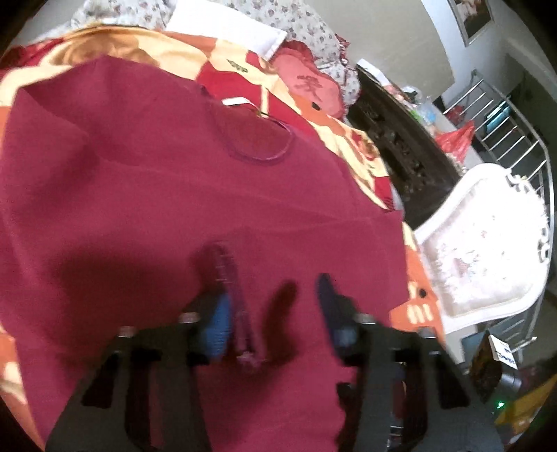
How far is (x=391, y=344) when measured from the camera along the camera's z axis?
2.59 inches

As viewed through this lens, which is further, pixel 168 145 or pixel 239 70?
pixel 239 70

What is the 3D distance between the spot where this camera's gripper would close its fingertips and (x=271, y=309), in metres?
0.03

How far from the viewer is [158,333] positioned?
0.221ft

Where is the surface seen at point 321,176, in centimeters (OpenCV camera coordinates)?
(5.0, -5.4, 22.4)

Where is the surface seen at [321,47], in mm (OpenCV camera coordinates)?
(203, -786, 674)

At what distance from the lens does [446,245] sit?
0.51 meters

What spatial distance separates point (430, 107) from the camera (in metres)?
1.27

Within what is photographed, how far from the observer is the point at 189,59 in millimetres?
245

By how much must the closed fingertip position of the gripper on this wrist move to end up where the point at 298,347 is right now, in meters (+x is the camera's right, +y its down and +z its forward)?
(0.018, 0.055, 0.010)

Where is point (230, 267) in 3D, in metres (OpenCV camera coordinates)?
(-0.030, 0.027, 0.137)

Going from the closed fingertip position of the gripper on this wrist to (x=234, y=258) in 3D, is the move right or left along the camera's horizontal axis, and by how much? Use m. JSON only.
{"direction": "left", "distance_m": 0.027}

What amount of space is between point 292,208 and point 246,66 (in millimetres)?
365

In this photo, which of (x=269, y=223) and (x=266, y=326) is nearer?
(x=266, y=326)

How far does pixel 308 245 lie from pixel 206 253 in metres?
0.09

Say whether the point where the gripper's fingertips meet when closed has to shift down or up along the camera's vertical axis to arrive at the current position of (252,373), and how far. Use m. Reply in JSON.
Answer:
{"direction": "down", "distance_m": 0.060}

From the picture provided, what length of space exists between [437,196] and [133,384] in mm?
1111

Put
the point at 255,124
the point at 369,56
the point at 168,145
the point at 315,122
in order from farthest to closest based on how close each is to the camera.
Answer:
the point at 369,56 → the point at 315,122 → the point at 255,124 → the point at 168,145

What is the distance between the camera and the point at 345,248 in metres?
0.21

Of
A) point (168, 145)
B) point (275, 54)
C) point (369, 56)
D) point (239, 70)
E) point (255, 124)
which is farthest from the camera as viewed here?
point (369, 56)

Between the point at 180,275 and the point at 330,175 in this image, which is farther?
the point at 330,175

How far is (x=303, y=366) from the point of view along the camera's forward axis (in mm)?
133

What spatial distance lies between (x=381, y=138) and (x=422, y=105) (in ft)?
2.40

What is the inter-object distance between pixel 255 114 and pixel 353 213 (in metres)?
0.16

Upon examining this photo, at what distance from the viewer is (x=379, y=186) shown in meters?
0.57

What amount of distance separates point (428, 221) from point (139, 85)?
75.0cm

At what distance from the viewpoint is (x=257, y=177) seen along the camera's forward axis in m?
0.18
